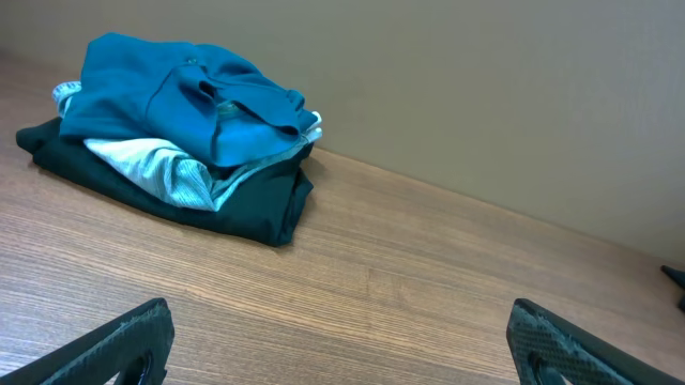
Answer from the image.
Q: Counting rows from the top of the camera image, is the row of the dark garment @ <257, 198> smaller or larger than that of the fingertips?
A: Smaller
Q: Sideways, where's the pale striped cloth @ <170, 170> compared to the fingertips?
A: Left 16.1 centimeters
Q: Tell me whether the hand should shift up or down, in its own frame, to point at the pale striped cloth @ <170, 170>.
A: Down
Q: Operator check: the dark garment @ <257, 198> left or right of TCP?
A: Left
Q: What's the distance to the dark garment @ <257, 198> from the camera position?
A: About 36.7 centimeters
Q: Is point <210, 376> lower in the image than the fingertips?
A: Yes
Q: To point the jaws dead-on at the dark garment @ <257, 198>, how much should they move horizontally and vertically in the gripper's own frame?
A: Left 9.0 centimeters; down 9.4 centimeters
